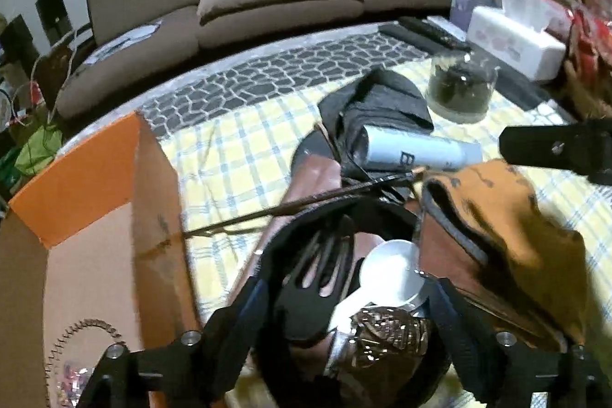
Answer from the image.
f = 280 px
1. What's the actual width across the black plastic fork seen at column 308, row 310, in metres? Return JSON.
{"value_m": 0.035}
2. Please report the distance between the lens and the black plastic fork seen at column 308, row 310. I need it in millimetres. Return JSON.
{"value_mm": 164}
